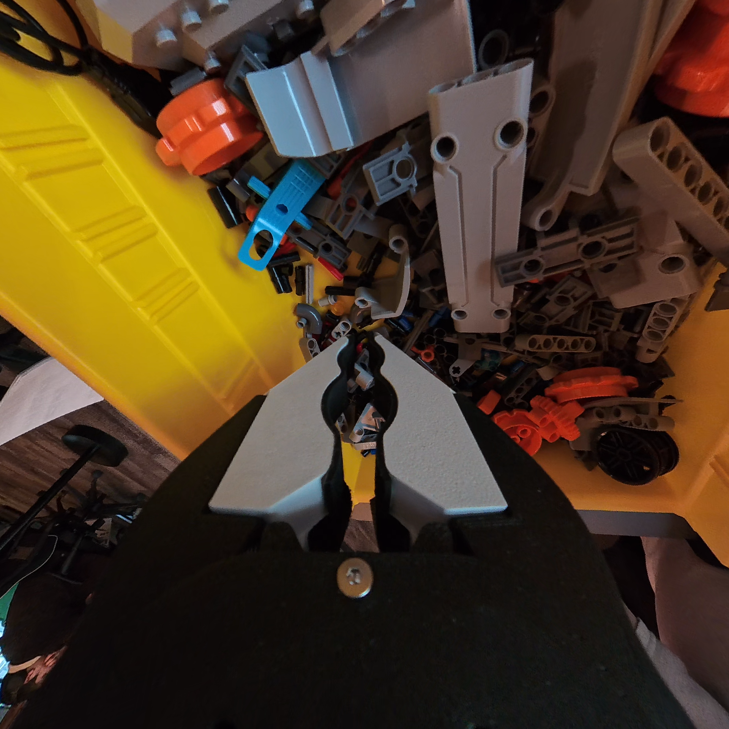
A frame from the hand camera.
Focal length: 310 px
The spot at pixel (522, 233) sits eleven centimetres from the camera.
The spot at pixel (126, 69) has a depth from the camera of nine centimetres.
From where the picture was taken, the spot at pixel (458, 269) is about eleven centimetres away.
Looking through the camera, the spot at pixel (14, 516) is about three hundred one centimetres away.
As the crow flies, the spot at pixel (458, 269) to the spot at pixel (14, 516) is four hundred seventy-eight centimetres.
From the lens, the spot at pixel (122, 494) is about two hundred sixty-eight centimetres away.
